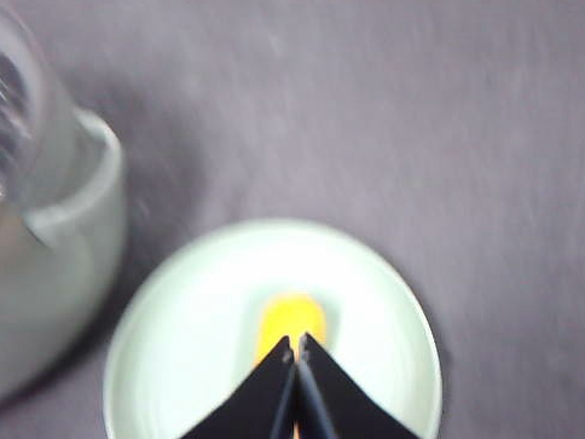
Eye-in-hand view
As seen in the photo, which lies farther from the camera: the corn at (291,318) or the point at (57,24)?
point at (57,24)
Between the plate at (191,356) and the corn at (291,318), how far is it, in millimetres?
78
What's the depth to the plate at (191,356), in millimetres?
355
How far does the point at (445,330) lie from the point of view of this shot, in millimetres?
356
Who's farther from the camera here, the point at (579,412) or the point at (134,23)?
point at (134,23)
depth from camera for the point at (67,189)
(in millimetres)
299
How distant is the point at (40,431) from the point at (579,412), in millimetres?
331
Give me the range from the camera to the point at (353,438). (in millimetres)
82
